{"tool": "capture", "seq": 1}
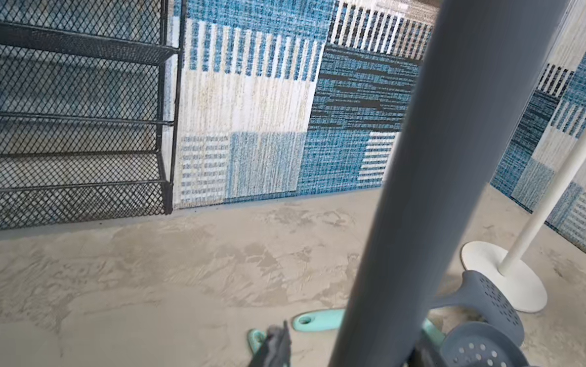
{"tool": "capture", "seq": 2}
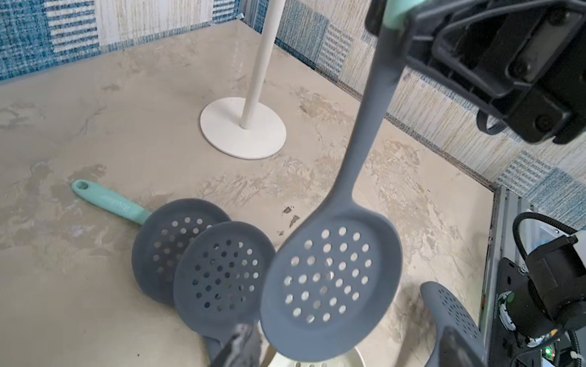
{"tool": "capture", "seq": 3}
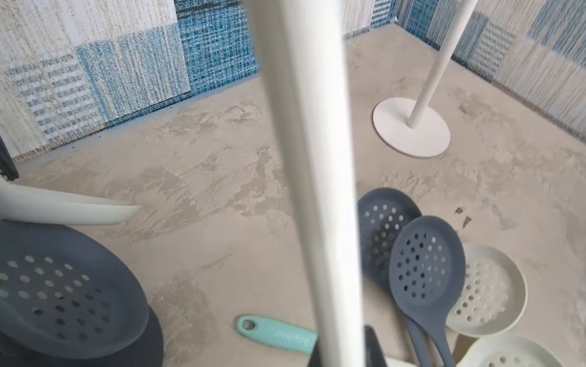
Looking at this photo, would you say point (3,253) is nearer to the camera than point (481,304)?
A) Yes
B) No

A

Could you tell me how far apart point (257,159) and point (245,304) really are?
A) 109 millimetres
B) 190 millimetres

B

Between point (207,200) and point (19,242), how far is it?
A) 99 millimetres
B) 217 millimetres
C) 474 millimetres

B

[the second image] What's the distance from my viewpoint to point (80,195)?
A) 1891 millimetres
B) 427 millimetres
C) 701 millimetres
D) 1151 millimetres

B

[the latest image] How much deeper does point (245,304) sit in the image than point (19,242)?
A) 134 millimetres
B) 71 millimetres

A

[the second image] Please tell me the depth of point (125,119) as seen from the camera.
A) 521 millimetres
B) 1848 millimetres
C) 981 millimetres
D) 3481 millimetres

A

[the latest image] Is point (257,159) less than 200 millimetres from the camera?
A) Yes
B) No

B

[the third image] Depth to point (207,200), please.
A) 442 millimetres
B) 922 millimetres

A

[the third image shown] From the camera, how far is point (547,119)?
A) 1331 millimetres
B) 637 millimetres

B

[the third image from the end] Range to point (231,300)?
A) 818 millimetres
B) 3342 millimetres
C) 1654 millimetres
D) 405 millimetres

D

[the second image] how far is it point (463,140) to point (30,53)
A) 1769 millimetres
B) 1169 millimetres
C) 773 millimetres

C

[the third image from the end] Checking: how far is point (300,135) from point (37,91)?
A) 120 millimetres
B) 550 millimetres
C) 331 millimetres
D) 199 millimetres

C

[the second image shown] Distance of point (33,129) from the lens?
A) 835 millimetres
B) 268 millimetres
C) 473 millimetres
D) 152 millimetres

C

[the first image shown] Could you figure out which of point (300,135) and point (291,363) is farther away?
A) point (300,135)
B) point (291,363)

A

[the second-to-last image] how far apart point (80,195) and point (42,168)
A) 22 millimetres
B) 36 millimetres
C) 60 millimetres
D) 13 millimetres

C

